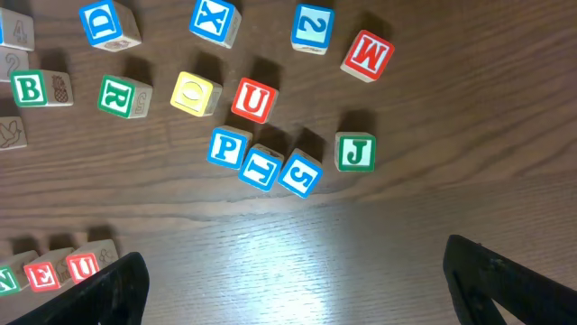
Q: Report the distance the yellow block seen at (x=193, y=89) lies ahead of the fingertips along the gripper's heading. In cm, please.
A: About 17 cm.
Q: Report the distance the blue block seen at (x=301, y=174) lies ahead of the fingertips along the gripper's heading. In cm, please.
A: About 15 cm.
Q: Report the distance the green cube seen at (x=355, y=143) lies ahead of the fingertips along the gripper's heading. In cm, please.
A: About 15 cm.
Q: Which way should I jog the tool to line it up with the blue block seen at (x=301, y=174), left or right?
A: Right.
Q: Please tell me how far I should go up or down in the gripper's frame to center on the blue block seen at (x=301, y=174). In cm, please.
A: 4 cm down.
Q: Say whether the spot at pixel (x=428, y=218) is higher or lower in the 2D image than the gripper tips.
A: Higher.
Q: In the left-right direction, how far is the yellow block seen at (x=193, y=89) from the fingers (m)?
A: 0.08 m to the left.
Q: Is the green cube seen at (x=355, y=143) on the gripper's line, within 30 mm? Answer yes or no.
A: No.
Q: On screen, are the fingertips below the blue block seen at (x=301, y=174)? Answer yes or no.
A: Yes.
